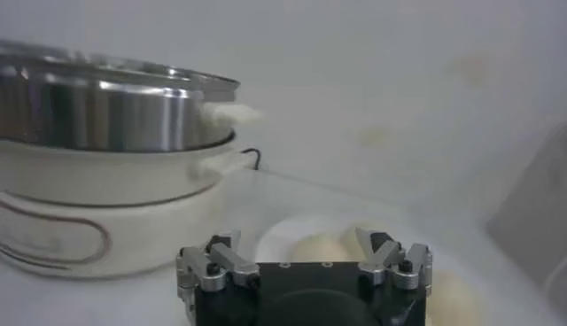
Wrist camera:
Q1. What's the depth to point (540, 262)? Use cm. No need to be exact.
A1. 63 cm

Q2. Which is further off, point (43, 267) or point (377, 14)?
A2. Point (377, 14)

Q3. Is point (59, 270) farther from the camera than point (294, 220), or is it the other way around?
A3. Point (294, 220)

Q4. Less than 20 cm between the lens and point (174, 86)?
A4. No

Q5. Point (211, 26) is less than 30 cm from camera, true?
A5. No

